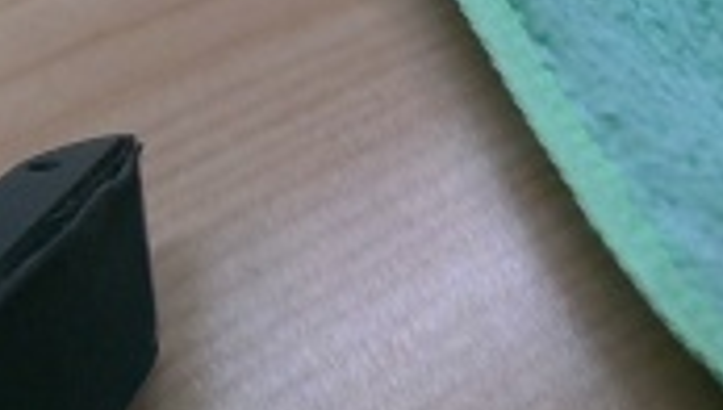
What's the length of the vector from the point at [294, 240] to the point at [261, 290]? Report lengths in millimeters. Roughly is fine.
7 mm.

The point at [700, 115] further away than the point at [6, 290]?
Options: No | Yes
Yes

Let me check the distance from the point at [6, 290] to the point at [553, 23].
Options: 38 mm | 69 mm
69 mm

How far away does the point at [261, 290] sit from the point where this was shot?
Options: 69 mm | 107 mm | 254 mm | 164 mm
107 mm

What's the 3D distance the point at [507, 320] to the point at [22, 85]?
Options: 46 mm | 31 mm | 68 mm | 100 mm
68 mm

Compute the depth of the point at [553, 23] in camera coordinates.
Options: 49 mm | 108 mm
108 mm

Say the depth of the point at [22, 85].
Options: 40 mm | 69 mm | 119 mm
119 mm

